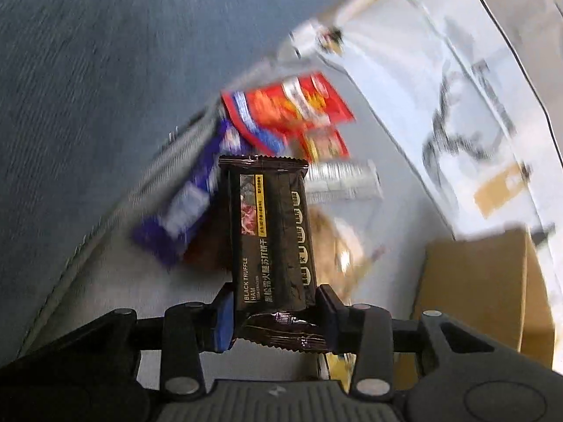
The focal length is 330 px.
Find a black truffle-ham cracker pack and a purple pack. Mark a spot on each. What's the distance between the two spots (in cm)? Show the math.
Black truffle-ham cracker pack: pixel (272, 236), depth ~ 14.5 cm
Purple pack: pixel (191, 201), depth ~ 19.0 cm
Gap in the image plane ~ 5.2 cm
Depth gap = 19.0 - 14.5 = 4.5 cm
Straight-line distance = sqrt(gap in the image plane**2 + depth gap**2) = sqrt(5.2**2 + 4.5**2) = 6.9 cm
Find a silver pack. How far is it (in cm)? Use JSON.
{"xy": [340, 179], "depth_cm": 30.0}
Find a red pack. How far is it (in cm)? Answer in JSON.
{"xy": [292, 105], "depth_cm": 28.4}
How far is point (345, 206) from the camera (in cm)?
30.8
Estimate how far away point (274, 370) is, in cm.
21.9
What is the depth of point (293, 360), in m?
0.232
